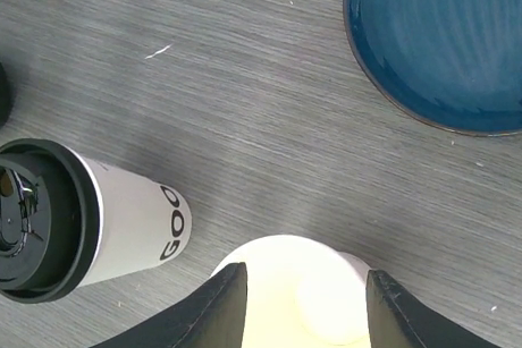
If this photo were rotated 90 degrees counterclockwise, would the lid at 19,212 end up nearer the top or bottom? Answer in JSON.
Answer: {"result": "bottom"}
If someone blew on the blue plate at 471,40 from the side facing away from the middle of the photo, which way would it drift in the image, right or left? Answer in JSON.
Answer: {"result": "left"}
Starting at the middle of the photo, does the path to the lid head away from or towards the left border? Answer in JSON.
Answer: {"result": "towards"}
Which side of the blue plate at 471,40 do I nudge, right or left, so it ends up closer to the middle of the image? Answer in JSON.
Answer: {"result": "right"}
